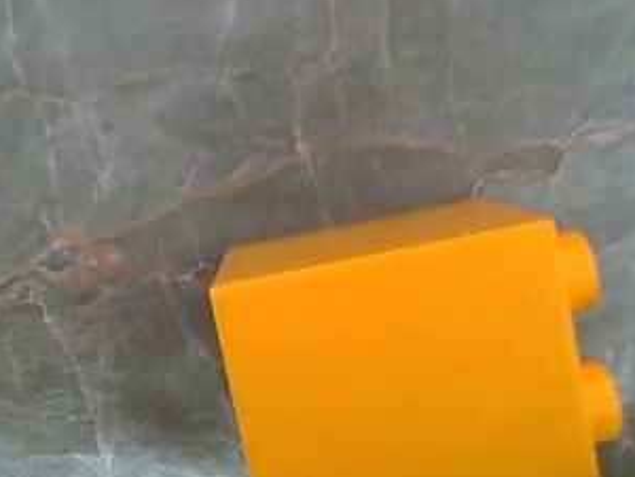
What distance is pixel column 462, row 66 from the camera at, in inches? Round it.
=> around 5 in
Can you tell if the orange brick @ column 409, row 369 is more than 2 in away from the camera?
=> yes
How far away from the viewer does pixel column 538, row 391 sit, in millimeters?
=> around 94 mm
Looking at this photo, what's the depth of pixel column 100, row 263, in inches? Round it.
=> around 5 in
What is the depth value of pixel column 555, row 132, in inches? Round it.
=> around 5 in
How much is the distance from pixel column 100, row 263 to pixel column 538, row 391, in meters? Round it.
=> around 0.06 m
